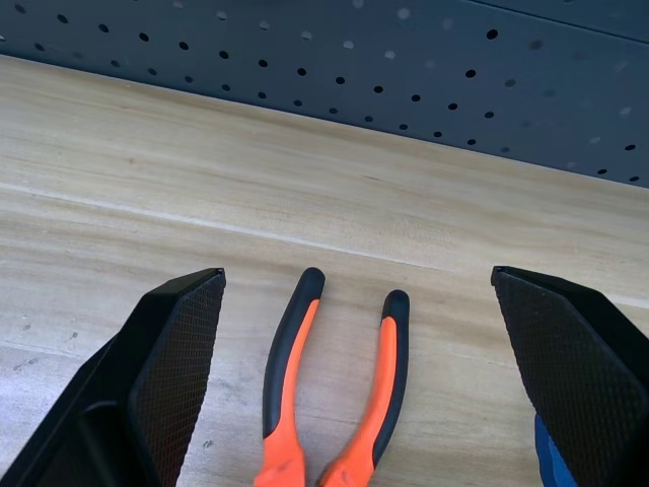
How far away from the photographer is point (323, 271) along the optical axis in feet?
0.71

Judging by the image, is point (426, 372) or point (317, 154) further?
point (317, 154)

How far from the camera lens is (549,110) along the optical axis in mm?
251

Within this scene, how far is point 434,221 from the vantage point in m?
0.25

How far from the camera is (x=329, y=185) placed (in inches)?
9.84

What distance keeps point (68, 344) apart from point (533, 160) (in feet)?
1.01

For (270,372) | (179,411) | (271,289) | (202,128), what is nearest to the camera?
(179,411)

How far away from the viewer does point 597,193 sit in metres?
0.29

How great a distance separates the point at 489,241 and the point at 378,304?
0.295 ft

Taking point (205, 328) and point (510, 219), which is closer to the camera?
point (205, 328)

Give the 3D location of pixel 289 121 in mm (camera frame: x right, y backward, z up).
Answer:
(-20, -272, 83)

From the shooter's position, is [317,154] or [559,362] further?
[317,154]

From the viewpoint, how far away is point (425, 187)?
26.4 centimetres

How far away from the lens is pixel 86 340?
176 millimetres

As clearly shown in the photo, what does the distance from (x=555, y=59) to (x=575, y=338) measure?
21.4 cm

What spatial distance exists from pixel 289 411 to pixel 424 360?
7.3 cm

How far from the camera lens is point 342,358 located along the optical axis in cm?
19.3

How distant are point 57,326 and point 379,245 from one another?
16.5 cm

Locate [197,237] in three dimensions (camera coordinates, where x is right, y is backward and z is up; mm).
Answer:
(-65, -214, 3)

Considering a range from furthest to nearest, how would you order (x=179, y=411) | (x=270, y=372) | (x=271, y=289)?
(x=271, y=289) > (x=270, y=372) > (x=179, y=411)

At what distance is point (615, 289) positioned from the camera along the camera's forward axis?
0.806 feet

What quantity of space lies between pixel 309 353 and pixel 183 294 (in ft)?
0.41

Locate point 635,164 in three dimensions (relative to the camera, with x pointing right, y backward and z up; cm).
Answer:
(22.5, -28.1, 5.6)
